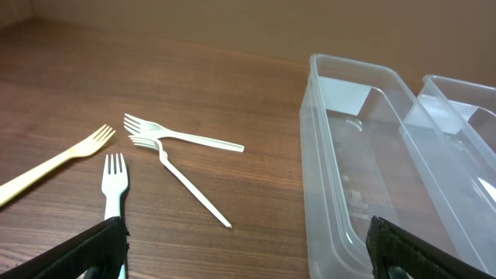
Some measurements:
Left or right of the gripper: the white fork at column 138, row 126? I'd say left.
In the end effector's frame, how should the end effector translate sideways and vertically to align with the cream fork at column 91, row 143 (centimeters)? It's 19.3 cm left and 6.7 cm down in the gripper's frame.
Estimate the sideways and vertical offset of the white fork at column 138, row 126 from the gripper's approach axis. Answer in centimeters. It's 15.2 cm left and 6.4 cm down.
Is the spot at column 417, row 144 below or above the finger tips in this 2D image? In the 2D image, the spot at column 417, row 144 is above the finger tips.
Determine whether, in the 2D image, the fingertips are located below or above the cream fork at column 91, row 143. The fingertips appear below the cream fork at column 91, row 143 in the 2D image.
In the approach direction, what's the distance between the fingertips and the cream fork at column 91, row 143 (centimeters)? About 20.4 cm.
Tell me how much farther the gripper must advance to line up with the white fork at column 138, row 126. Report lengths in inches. Something like 9.8 in.
